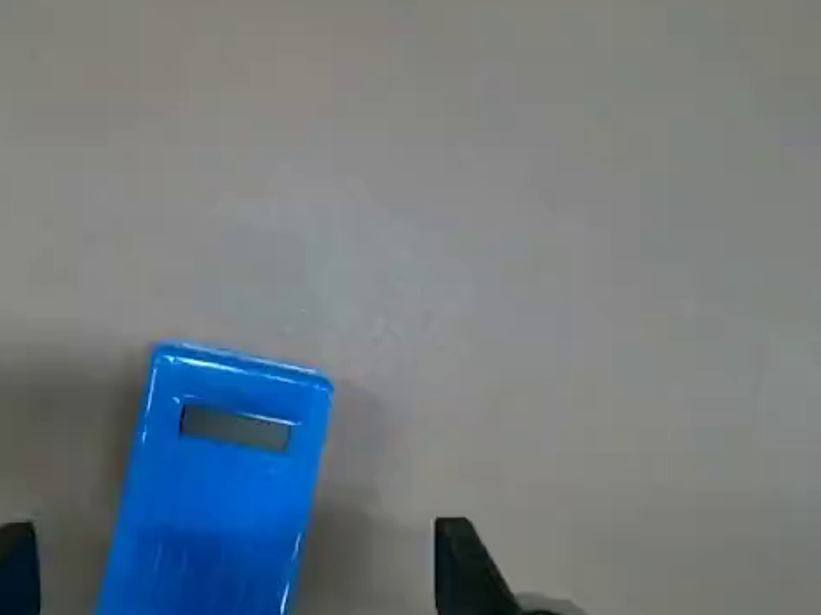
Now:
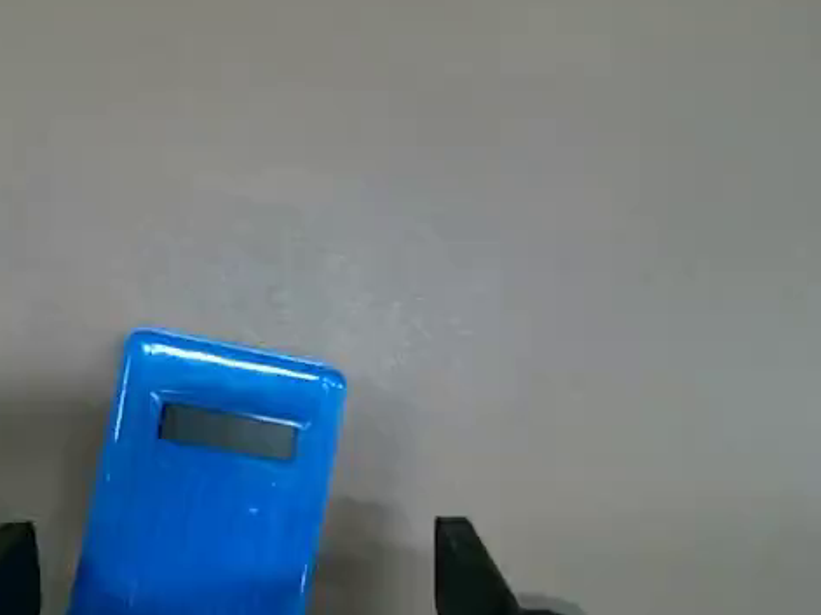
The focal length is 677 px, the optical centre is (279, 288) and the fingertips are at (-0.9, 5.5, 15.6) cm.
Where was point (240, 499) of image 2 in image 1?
[243, 484]
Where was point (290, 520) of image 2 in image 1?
[283, 501]
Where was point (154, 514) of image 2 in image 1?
[173, 496]
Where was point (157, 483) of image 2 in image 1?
[177, 470]
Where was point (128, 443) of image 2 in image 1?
[154, 439]
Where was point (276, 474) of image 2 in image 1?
[273, 463]
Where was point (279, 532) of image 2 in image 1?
[274, 512]
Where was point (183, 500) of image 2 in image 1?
[197, 485]
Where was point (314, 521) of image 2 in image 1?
[304, 502]
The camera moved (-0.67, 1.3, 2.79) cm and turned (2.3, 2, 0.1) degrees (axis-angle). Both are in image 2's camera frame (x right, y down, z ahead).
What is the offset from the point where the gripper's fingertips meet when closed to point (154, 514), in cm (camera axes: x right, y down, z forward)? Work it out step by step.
Same point in image 1: (173, 496)
Lens distortion: small
Corrected for the turn = (173, 496) rotated by (-2.3, -2, -0.1) degrees = (147, 528)
Shift in y = 528 − 514 = 14 px
Pixels from centre = 528 − 288 = 240 px
Depth = (focal length × move down − pixels from centre × move ahead) ÷ shift = (677 × 1.3 − 240 × 2.79) ÷ 14 = (880.1 − 669.6) ÷ 14 = 210.5 ÷ 14 = 15.0 cm
Right of the camera = (x − centre x) × depth ÷ focal length = (154 − 279) × 15.0 ÷ 677 = -2.8 cm
Down from the camera = (y − centre y) × depth ÷ focal length = (514 − 288) × 15.0 ÷ 677 = 5.0 cm
Offset = (right, down, depth) − fingertips = (-2.8, 5.0, 15.0) − (-0.9, 5.5, 15.6) = (-1.9, -0.5, -0.6) cm
Between the fingers? yes
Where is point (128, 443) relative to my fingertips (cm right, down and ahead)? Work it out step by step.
Same point in image 1: (154, 439)
Lens distortion: small
Corrected for the turn = (154, 439) rotated by (-2.3, -2, -0.1) degrees = (128, 469)
Shift in y = 469 − 443 = 26 px
Pixels from centre = 469 − 288 = 181 px
Depth = (focal length × move down − pixels from centre × move ahead) ÷ shift = (677 × 1.3 − 181 × 2.79) ÷ 26 = (880.1 − 504.99) ÷ 26 = 375.11 ÷ 26 = 14.4 cm
Right of the camera = (x − centre x) × depth ÷ focal length = (128 − 279) × 14.4 ÷ 677 = -3.2 cm
Down from the camera = (y − centre y) × depth ÷ focal length = (443 − 288) × 14.4 ÷ 677 = 3.3 cm
Offset = (right, down, depth) − fingertips = (-3.2, 3.3, 14.4) − (-0.9, 5.5, 15.6) = (-2.3, -2.2, -1.2) cm
Between the fingers? no
